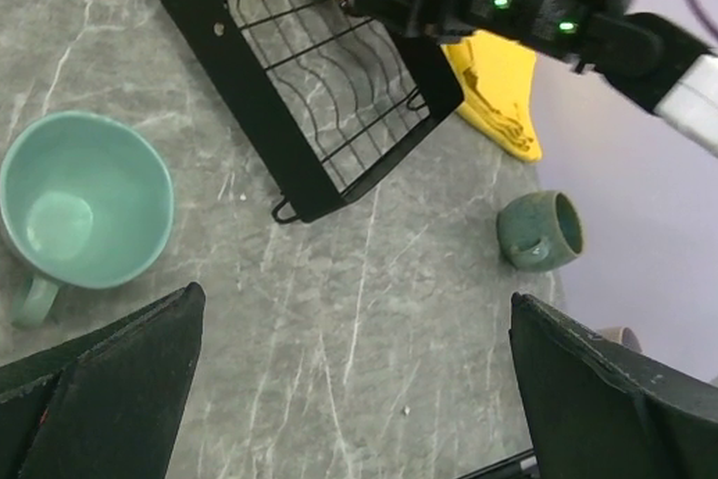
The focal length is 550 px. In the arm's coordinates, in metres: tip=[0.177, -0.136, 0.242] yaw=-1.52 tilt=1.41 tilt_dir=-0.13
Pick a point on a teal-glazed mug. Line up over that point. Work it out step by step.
Teal-glazed mug: pixel (84, 192)
Going straight down, the gripper lands at: (36, 390)
Gap right in the picture ≈ -0.008 m (as if seen from straight overhead; perspective puts the point's pixel right of the landing spot)
Gap up in the picture ≈ 0.114 m
Picture right, in the arm's axes = (cos(yaw), sin(yaw)) = (cos(-1.52), sin(-1.52)) = (0.051, -0.999)
Picture up, in the arm's axes = (-sin(yaw), cos(yaw)) = (0.999, 0.051)
Move = gap right × picture right + gap up × picture up = -0.008 × (0.051, -0.999) + 0.114 × (0.999, 0.051) = (0.113, 0.014) m
Goal = tip + move = (0.177, -0.136) + (0.113, 0.014) = (0.290, -0.122) m
Distance to move = √(0.113² + 0.014²) = 0.114 m
Lined up already (within 0.02 m)? 0.114 ≥ 0.02, so no
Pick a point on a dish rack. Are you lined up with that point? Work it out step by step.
Dish rack: pixel (334, 96)
Going straight down, the gripper lands at: (36, 390)
Gap right in the picture ≈ 0.189 m
Gap up in the picture ≈ 0.313 m
Picture right, in the arm's axes = (cos(yaw), sin(yaw)) = (cos(-1.52), sin(-1.52)) = (0.051, -0.999)
Picture up, in the arm's axes = (-sin(yaw), cos(yaw)) = (0.999, 0.051)
Move = gap right × picture right + gap up × picture up = 0.189 × (0.051, -0.999) + 0.313 × (0.999, 0.051) = (0.322, -0.173) m
Goal = tip + move = (0.177, -0.136) + (0.322, -0.173) = (0.499, -0.309) m
Distance to move = √(0.322² + (-0.173)²) = 0.366 m
Lined up (within 0.02 m)? 0.366 ≥ 0.02, so no
